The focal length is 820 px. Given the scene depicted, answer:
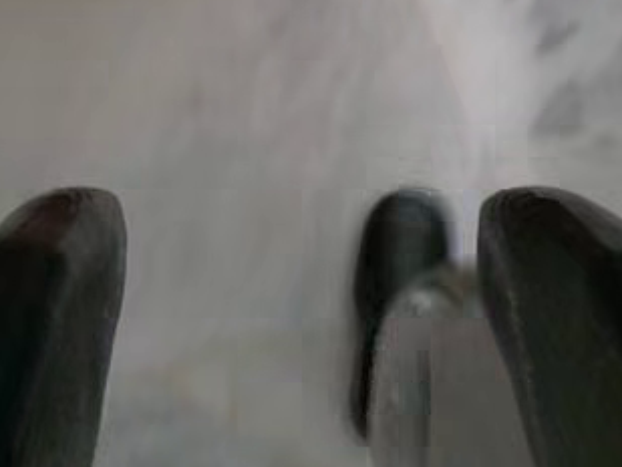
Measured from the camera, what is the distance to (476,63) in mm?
676

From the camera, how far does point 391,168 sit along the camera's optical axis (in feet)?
2.21

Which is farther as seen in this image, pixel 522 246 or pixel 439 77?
pixel 439 77

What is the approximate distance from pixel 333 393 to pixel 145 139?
10.26 inches

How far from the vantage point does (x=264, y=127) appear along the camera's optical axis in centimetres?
68.1

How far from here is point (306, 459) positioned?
668mm

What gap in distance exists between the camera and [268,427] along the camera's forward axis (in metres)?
0.67

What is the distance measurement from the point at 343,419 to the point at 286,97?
0.26m

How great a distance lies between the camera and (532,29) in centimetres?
67.6

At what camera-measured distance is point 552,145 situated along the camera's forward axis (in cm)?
67.5

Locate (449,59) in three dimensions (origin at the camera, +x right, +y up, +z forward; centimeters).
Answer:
(11.4, 14.4, 67.6)

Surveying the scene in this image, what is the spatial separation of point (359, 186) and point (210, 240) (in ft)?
0.43

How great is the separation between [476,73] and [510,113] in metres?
0.04

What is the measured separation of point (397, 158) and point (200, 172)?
163 millimetres

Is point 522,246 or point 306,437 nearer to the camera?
point 522,246

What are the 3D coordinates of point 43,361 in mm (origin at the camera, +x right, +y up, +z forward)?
(-21, -10, 64)

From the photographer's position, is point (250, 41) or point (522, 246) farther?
point (250, 41)

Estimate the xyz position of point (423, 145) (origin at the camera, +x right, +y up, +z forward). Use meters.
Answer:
(0.091, 0.072, 0.672)

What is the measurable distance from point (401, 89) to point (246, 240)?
0.18 m

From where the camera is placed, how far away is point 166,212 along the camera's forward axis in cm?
68.4

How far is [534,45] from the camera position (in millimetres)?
676
